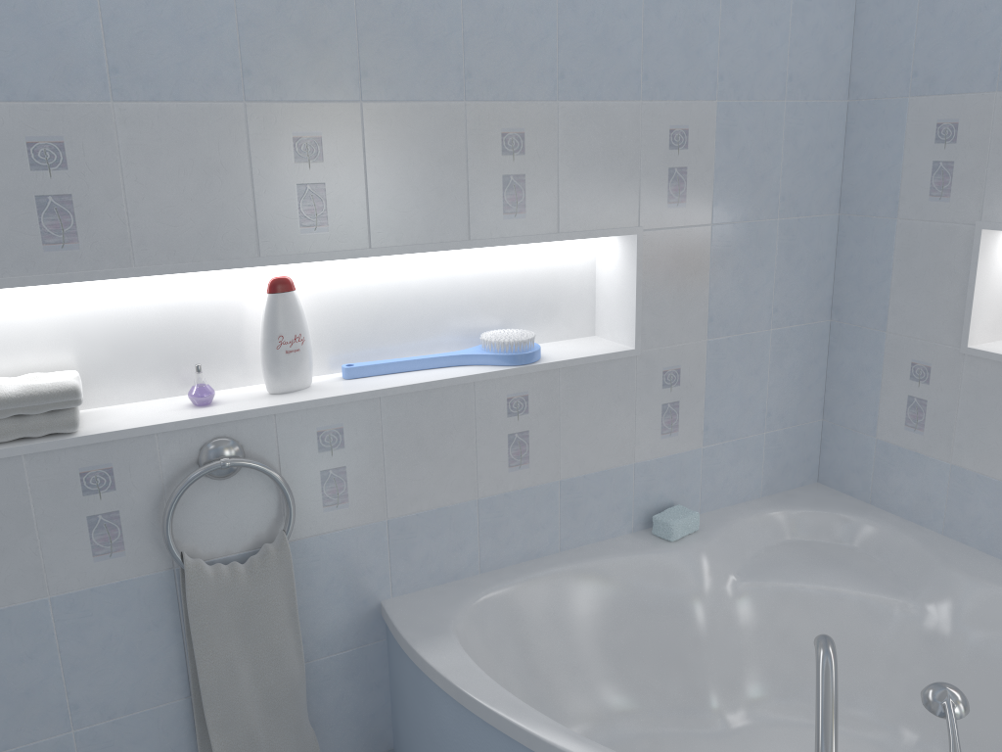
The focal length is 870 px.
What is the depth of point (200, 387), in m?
1.950
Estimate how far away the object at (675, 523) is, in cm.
255.5
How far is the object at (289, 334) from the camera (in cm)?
205.8
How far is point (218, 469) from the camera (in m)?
1.926
